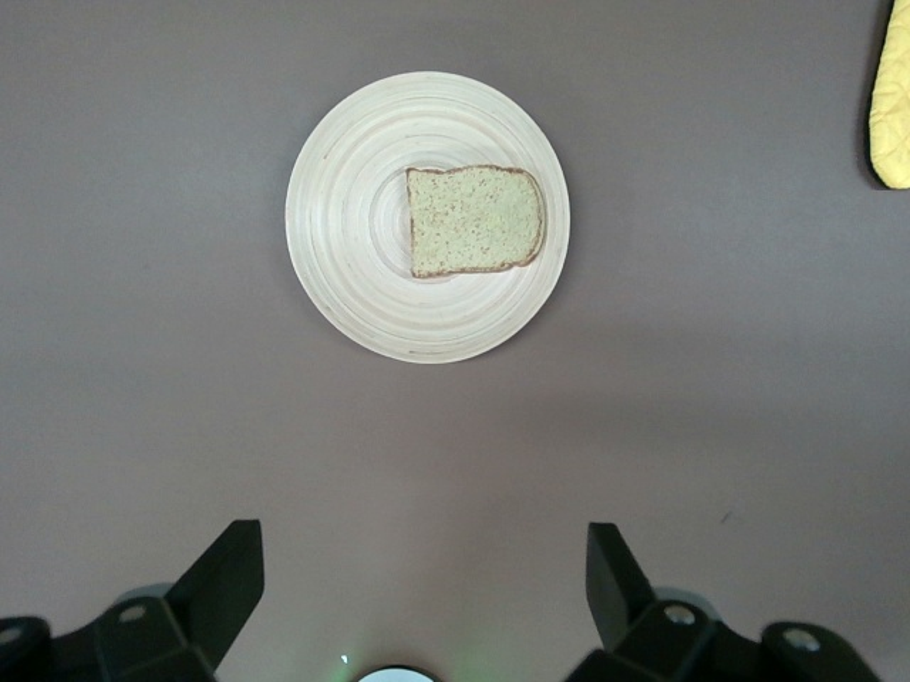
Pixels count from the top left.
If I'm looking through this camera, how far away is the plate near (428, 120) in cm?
58.4 cm
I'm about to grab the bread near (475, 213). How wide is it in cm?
14.2 cm
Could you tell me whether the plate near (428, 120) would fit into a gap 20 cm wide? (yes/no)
No
